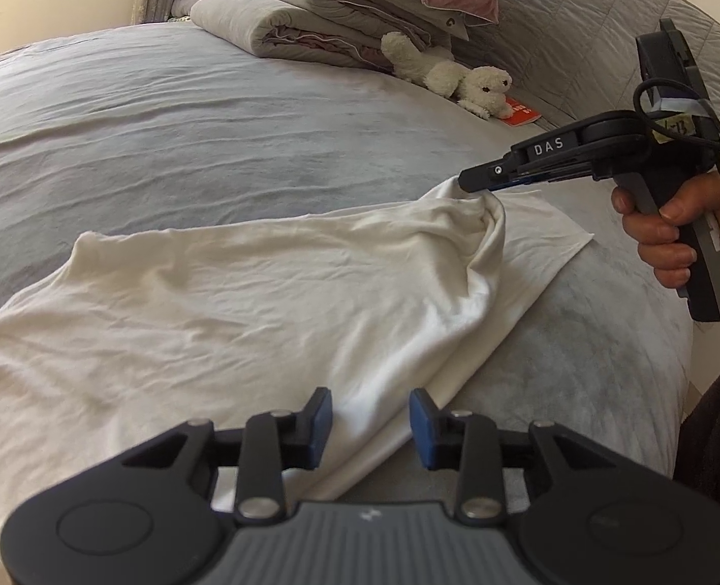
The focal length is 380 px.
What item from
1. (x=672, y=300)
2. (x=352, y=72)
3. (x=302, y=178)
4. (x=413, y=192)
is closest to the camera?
(x=302, y=178)

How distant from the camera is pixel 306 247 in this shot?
238mm

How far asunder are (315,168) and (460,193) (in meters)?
0.138

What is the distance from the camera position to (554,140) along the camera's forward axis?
0.183 m

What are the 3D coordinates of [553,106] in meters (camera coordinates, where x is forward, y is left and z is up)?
(0.832, -0.509, 0.501)

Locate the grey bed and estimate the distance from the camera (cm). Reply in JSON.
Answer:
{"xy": [220, 127], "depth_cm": 35.8}

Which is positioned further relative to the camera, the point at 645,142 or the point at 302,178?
the point at 302,178

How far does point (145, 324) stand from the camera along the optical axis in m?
0.163

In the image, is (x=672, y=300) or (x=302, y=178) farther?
(x=672, y=300)

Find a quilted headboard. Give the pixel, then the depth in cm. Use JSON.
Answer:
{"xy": [577, 36], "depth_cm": 72.7}

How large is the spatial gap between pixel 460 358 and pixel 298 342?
3.61 inches

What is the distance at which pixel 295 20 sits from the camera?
2.135ft

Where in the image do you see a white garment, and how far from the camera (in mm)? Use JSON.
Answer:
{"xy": [251, 305], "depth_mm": 192}

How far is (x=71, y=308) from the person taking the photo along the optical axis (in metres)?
0.151

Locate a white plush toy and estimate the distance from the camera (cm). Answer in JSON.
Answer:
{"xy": [455, 79], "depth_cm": 72.5}

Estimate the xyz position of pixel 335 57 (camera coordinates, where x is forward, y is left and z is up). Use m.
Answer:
(0.760, 0.061, 0.546)

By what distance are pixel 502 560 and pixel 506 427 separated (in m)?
0.151

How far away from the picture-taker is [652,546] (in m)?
0.037

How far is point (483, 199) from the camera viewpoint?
267mm

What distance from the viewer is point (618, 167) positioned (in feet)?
0.593

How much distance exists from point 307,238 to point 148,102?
1.100 ft
